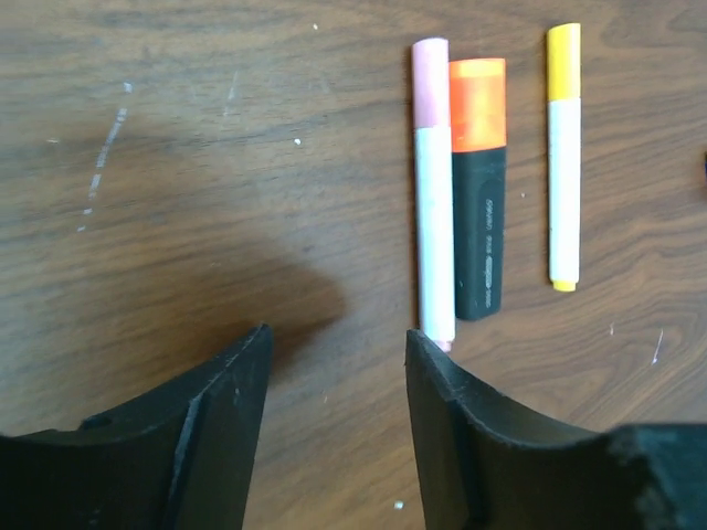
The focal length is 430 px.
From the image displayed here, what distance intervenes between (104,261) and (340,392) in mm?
100

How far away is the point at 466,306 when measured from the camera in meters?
0.18

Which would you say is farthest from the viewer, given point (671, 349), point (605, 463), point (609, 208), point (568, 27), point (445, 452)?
point (671, 349)

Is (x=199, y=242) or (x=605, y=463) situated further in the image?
(x=199, y=242)

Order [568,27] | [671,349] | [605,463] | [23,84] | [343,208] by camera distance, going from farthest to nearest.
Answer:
[671,349] → [568,27] → [343,208] → [23,84] → [605,463]

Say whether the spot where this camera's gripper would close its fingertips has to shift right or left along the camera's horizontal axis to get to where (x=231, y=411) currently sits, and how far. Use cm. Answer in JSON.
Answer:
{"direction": "left", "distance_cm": 2.3}

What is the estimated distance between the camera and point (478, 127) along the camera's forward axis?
0.534 feet

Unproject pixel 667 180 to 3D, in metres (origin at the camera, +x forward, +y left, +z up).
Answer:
(0.255, -0.184, 0.053)

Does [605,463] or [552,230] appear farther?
[552,230]

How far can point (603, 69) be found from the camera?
21.0cm

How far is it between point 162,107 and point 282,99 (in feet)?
0.12

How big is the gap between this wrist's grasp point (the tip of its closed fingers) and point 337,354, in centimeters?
2.7

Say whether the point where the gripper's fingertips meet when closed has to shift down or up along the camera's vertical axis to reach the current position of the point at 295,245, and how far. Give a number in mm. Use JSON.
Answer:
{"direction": "up", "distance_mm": 33}

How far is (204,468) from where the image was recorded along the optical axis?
0.280 ft

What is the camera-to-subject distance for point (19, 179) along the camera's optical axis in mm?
115

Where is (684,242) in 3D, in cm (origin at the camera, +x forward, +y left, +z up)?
(27.8, -21.2, 1.7)

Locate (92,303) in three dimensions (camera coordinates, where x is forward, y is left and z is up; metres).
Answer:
(0.129, 0.081, -0.010)

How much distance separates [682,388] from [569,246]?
20.4 centimetres

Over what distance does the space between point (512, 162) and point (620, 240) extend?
100 millimetres

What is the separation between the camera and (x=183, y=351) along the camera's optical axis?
0.14 meters

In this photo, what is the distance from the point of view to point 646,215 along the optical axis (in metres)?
0.25

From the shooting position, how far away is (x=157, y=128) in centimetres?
12.7

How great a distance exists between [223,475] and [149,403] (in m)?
0.03

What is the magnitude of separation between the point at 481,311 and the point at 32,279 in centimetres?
16.1

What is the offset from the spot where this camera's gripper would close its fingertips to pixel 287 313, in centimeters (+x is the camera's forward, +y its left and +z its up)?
(1.1, 1.9, 0.8)

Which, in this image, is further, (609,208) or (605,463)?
(609,208)

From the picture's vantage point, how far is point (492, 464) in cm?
5.9
